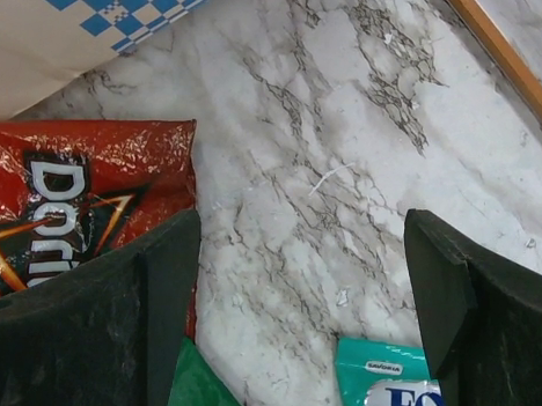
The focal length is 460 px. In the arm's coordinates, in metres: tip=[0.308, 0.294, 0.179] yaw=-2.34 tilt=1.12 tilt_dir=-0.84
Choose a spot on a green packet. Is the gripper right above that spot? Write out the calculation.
Green packet: pixel (392, 399)
Where the gripper would land: (273, 245)
Error right in the image ~ 0.071 m
Error up in the image ~ -0.094 m
Image right, in the arm's axes = (cos(yaw), sin(yaw)) = (cos(-2.34), sin(-2.34)) = (-0.696, -0.718)
Image up, in the arm's axes = (-sin(yaw), cos(yaw)) = (0.718, -0.696)
Move = error right * image right + error up * image up = 0.071 * (-0.696, -0.718) + (-0.094) * (0.718, -0.696) = (-0.117, 0.014) m
Target = tip + move = (0.308, 0.294) + (-0.117, 0.014) = (0.191, 0.308) m
Distance to move = sqrt((-0.117)**2 + 0.014**2) = 0.118 m
Lined up (within 0.02 m)? 0.118 >= 0.02, so no
